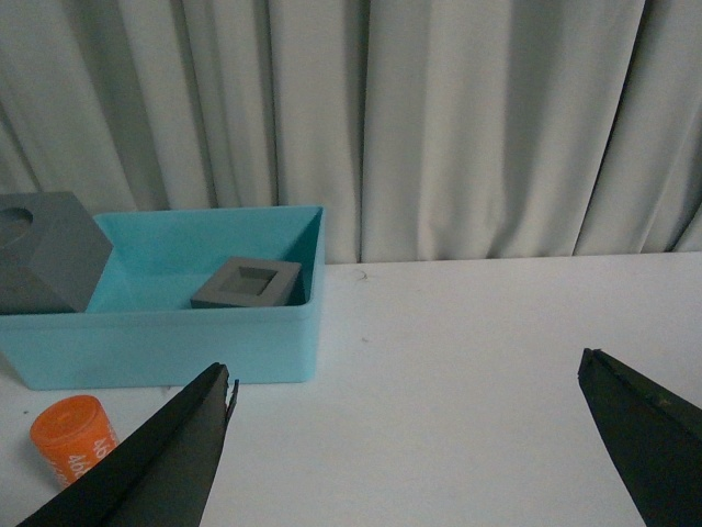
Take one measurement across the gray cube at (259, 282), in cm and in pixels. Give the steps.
Physical size ≈ 9.5 cm
Edges: (206, 282), (294, 282)
Size in pixels = 294 - 206 = 88 px
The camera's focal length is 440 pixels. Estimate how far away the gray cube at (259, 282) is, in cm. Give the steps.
Distance = focal length * physical size / size in pixels = 440 * 9.5 / 88 = 47.5 cm
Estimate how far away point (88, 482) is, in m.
0.065
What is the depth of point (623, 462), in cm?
8.7
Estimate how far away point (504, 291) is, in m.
0.588
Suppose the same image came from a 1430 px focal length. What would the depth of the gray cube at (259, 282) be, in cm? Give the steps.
Distance = focal length * physical size / size in pixels = 1430 * 9.5 / 88 = 154.4 cm
